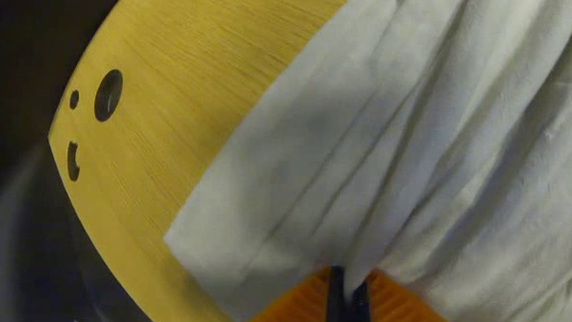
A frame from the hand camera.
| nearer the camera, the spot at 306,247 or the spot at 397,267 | The spot at 397,267 |
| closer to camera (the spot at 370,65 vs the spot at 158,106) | The spot at 370,65 |
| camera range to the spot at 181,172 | 7 in |
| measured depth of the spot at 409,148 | 5 in |
